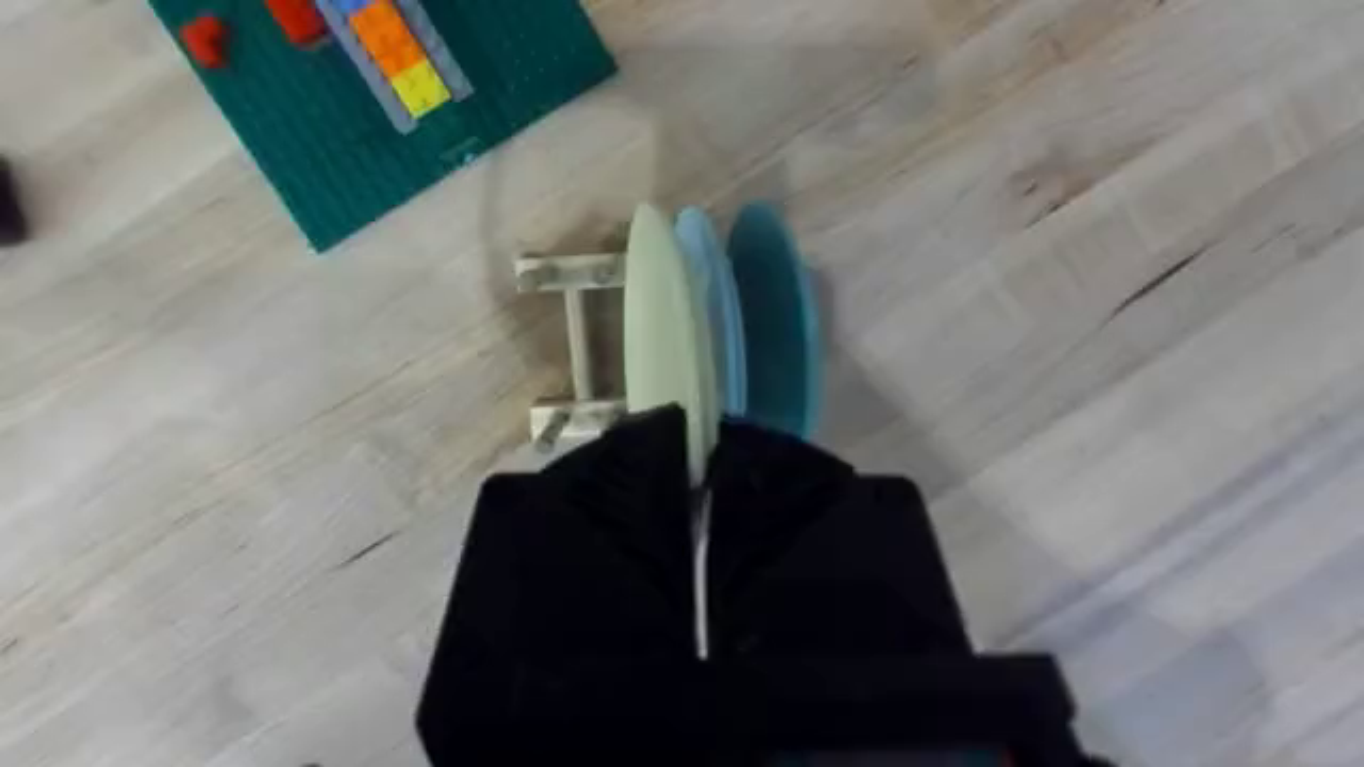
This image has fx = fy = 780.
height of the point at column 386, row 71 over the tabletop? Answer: 7.0cm
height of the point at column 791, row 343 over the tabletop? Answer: 11.7cm
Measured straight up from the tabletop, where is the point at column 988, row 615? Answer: 0.0cm
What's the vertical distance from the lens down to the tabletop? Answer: 37.0cm
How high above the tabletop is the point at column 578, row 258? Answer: 1.5cm
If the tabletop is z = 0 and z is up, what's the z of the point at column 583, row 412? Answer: 1.6cm
